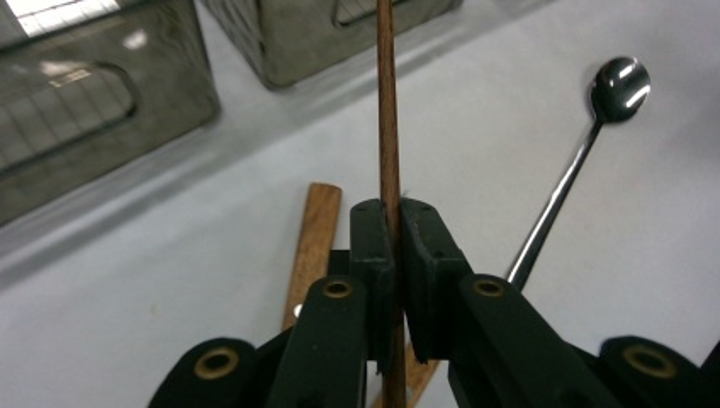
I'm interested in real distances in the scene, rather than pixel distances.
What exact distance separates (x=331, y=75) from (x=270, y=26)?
57mm

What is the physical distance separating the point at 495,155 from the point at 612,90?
3.63 inches

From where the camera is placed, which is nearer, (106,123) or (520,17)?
(106,123)

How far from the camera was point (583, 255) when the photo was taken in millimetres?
197

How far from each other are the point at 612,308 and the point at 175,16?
0.235 m

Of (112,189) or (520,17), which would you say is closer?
(112,189)

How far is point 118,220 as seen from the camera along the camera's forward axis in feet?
0.531

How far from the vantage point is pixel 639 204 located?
216mm

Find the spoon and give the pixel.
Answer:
(595, 128)

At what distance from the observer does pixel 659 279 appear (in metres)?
0.201

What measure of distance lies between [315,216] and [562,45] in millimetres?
216

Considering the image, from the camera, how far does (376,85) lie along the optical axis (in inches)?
8.36

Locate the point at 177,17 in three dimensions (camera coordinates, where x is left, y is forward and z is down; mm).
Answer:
(62, 124, -63)

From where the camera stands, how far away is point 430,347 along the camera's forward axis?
68 millimetres

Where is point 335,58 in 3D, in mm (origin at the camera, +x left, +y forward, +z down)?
(14, 203, -80)

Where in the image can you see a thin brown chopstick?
[388,128]

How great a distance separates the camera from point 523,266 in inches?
7.42

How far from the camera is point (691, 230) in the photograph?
21.7 centimetres

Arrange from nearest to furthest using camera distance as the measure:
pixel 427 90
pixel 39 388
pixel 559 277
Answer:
1. pixel 39 388
2. pixel 559 277
3. pixel 427 90
